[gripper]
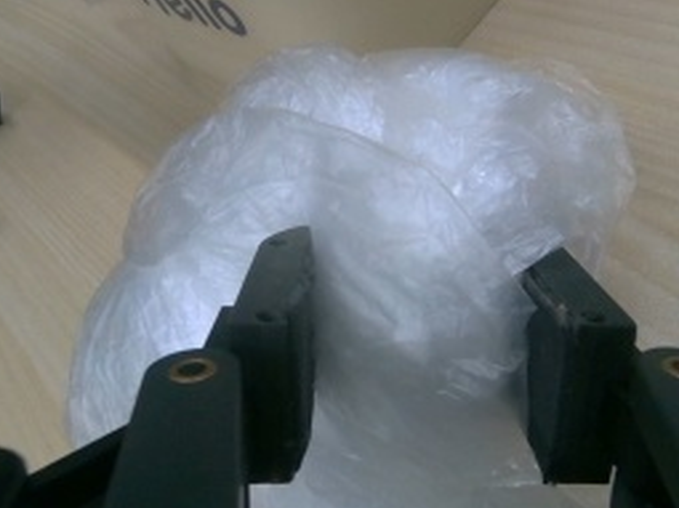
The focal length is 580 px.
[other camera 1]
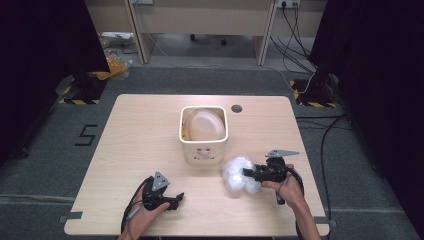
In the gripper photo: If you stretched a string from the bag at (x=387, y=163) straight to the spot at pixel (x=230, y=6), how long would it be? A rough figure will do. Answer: 106 millimeters
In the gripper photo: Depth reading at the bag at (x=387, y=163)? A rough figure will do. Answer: 97 millimeters
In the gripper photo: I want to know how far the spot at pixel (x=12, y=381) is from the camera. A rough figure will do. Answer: 209 millimeters
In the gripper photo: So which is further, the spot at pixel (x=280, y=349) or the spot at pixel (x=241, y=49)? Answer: the spot at pixel (x=241, y=49)
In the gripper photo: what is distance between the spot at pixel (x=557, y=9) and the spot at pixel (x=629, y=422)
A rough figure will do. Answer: 169 millimeters
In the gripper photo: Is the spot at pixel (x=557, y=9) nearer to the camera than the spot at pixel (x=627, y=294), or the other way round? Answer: the spot at pixel (x=627, y=294)
